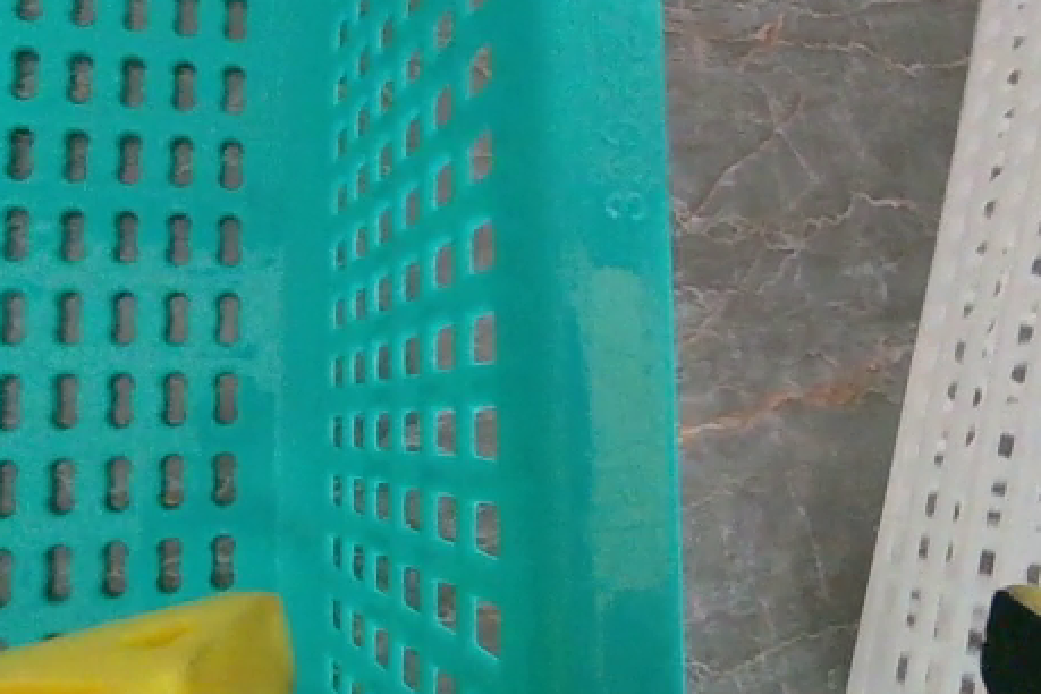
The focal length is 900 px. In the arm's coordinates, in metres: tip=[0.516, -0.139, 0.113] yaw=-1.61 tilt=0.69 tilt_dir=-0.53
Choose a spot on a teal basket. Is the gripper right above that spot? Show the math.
Teal basket: at (608, 327)
Going straight down, the gripper lands at: (628, 634)
Gap right in the picture ≈ -0.005 m
Gap up in the picture ≈ 0.031 m
Picture right, in the arm's axes = (cos(yaw), sin(yaw)) = (cos(-1.61), sin(-1.61)) = (-0.039, -0.999)
Picture up, in the arm's axes = (-sin(yaw), cos(yaw)) = (0.999, -0.039)
Move = gap right * picture right + gap up * picture up = -0.005 * (-0.039, -0.999) + 0.031 * (0.999, -0.039) = (0.031, 0.004) m
Target = tip + move = (0.516, -0.139) + (0.031, 0.004) = (0.547, -0.135) m
Length of the move = sqrt(0.031^2 + 0.004^2) = 0.031 m
Lined up (within 0.02 m)? 0.031 >= 0.02, so no
